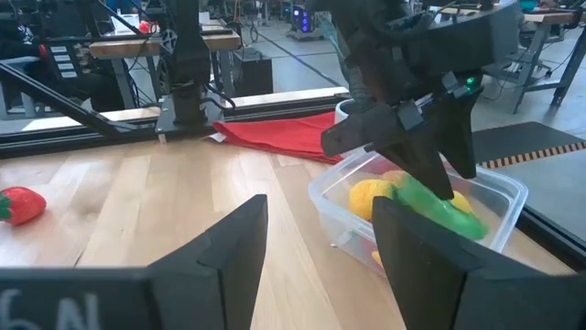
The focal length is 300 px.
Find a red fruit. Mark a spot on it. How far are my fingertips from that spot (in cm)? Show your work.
Where the fingertips would meet: at (320, 212), depth ~ 10.9 cm
Red fruit: at (23, 204), depth ~ 35.3 cm
Forward = object depth - fingertip depth = 35.3 - 10.9 = 24.4 cm
Right of the fingertips ~ -33.3 cm
Down from the fingertips ~ 3.4 cm
Distance = sqrt(forward**2 + right**2 + down**2) = sqrt(24.4**2 + (-33.3)**2 + 3.4**2) = 41.4 cm
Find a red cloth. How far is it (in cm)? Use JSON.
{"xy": [287, 137], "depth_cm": 54.5}
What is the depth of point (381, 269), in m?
0.284
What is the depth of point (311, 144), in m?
0.520
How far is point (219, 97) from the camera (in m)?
0.627
